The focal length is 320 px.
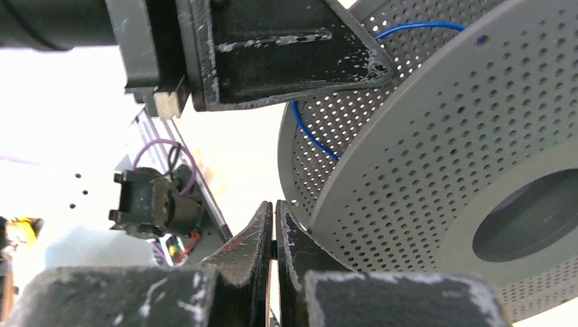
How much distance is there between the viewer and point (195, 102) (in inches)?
4.56

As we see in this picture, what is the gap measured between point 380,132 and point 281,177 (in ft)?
0.29

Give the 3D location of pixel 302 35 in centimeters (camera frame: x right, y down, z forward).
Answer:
(0.5, -4.9, 12.1)

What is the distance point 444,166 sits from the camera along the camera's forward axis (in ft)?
0.33

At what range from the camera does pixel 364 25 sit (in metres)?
0.13

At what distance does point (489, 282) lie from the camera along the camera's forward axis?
15.0 centimetres

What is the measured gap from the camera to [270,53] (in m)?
0.12

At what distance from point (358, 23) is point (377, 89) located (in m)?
0.04

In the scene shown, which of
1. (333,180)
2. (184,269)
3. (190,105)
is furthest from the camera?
(190,105)

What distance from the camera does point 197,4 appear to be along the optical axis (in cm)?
9.9

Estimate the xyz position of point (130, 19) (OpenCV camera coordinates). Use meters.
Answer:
(-0.046, -0.042, 0.090)

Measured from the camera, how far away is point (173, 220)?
1.501 feet

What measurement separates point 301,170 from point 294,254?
0.09 m

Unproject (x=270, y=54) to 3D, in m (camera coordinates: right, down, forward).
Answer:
(-0.007, -0.042, 0.122)

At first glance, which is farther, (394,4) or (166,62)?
(394,4)

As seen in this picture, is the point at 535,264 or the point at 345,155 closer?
the point at 345,155

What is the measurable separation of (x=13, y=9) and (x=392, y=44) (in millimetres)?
138

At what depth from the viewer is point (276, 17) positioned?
4.65 inches

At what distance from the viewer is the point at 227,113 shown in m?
0.55

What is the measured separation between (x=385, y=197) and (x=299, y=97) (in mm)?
54

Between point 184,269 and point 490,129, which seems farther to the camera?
point 490,129

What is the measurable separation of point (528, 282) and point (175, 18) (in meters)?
0.20

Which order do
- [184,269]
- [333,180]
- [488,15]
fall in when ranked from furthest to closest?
[333,180] > [488,15] > [184,269]
